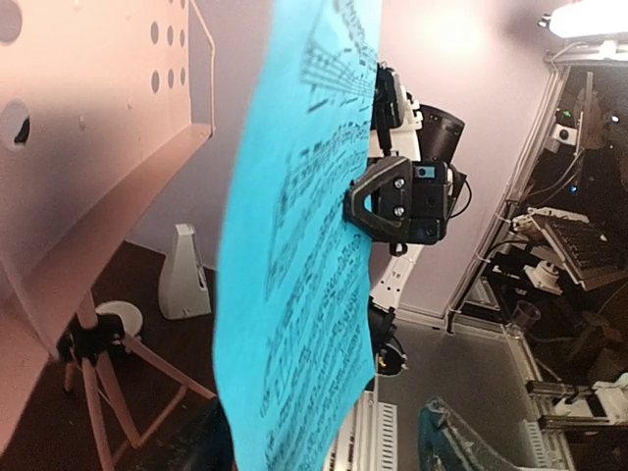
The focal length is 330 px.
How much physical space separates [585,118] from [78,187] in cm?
70.1

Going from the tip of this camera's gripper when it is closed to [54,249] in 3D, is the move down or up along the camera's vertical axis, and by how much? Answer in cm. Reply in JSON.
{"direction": "up", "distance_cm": 5.1}

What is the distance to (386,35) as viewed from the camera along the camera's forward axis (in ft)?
1.882

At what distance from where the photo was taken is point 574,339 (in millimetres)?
1427

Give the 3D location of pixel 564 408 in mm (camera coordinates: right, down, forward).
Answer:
(628, 421, 626)

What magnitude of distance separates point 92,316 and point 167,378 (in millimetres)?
342

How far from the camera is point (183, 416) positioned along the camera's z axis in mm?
471

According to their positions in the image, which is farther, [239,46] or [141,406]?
[239,46]

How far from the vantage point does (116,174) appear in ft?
0.604

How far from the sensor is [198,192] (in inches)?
31.78

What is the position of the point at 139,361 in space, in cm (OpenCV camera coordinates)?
(-34.5, 21.8, 53.4)

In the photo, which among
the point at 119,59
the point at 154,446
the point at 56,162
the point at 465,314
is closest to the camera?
the point at 56,162

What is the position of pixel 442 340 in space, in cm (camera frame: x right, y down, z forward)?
(30.8, 24.2, 79.1)

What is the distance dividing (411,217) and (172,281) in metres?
0.526

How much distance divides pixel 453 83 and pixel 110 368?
2.471 ft

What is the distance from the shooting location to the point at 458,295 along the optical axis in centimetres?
82.4

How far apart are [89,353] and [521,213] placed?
0.814m

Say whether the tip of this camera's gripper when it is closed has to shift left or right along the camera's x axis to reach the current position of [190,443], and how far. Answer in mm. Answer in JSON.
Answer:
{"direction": "left", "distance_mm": 32}

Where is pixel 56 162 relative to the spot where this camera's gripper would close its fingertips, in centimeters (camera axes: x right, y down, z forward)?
(-12.8, -9.3, 2.6)

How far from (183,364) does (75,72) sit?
21.99 inches

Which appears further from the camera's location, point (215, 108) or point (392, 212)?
point (215, 108)

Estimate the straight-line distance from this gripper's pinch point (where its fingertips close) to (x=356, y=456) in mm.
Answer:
496

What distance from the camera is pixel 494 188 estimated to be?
688 mm

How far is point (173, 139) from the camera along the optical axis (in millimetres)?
285

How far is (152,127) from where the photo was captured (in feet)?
0.777

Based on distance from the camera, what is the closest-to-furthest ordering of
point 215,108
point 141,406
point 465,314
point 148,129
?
point 148,129 < point 141,406 < point 215,108 < point 465,314
